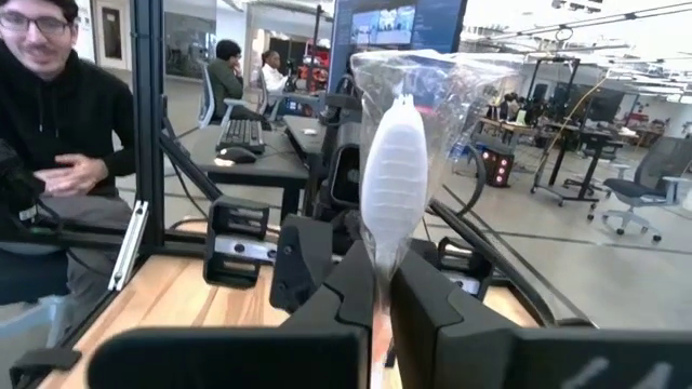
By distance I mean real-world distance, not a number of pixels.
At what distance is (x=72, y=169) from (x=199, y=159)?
14.67 inches

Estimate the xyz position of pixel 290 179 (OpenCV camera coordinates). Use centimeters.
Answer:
(-16.6, -4.7, 105.1)

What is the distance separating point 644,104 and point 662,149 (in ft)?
4.636

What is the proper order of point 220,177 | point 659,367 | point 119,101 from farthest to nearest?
point 119,101 → point 220,177 → point 659,367

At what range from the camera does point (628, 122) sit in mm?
4748

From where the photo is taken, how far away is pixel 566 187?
4972 mm

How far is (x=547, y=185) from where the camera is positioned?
5.027 metres

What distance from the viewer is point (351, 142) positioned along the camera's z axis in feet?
0.854

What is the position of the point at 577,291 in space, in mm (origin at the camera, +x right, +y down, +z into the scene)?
(1723, 710, 2590)

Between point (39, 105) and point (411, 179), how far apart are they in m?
1.247

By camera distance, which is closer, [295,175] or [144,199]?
[144,199]

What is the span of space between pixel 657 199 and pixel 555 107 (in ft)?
5.956

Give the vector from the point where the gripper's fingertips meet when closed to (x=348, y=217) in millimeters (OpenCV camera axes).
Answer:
(-9, -4, 127)

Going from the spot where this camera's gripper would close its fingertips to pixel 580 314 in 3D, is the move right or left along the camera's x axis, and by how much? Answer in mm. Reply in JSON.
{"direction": "right", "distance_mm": 1527}

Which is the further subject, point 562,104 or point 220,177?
point 562,104

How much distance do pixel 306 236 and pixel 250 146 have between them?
1.001m

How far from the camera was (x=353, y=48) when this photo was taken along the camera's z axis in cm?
127.9

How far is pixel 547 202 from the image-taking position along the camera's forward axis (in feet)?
15.057

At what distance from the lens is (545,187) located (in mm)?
4766

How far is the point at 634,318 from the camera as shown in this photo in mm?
2370

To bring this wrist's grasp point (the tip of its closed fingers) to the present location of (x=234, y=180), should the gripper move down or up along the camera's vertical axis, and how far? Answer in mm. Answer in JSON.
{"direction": "up", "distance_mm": 61}

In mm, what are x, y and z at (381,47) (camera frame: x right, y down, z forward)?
(114, -483, 1139)

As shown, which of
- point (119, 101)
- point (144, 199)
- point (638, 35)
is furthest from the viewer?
point (638, 35)

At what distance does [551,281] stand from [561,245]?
846 millimetres

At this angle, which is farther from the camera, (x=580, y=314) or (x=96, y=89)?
(x=580, y=314)

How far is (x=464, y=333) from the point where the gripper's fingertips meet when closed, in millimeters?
54

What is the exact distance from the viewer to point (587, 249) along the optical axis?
3343mm
